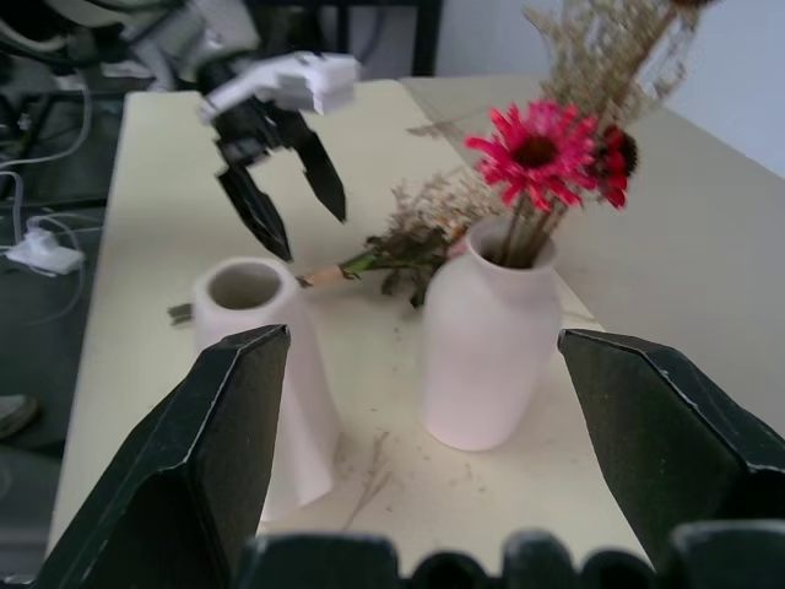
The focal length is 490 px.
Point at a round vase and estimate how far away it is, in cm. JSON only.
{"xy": [492, 315], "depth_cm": 24.1}
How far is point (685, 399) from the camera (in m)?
0.066
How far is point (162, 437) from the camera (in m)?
0.060
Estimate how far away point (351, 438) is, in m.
0.312
